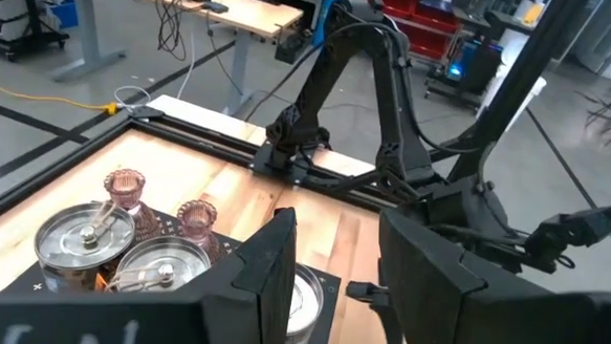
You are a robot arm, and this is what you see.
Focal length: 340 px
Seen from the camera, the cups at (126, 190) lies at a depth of 33.8 cm.
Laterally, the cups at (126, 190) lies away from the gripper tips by 19.3 cm to the left.
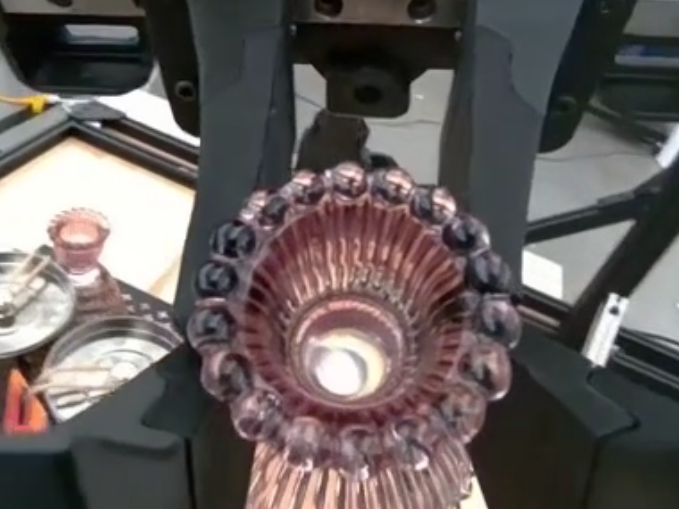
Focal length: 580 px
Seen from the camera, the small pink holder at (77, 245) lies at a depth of 34.0 cm.
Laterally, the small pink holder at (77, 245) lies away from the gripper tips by 14.5 cm to the left.
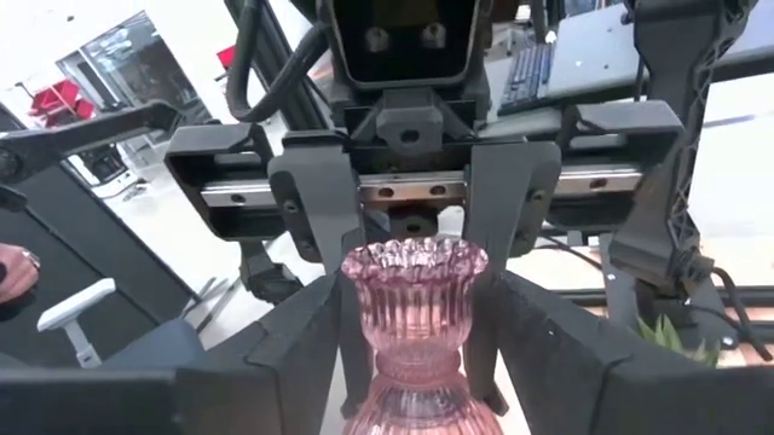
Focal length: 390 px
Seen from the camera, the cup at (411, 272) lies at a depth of 9.2 cm.
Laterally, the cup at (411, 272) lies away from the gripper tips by 0.4 cm to the left.
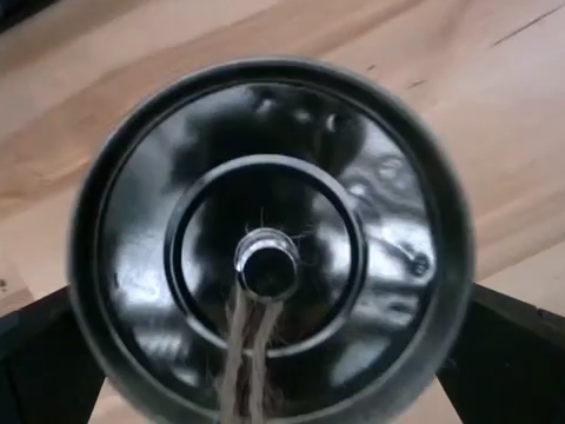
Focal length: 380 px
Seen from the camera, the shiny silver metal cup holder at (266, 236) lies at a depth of 7.2 cm.
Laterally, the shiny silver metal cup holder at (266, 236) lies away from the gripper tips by 0.4 cm to the left.
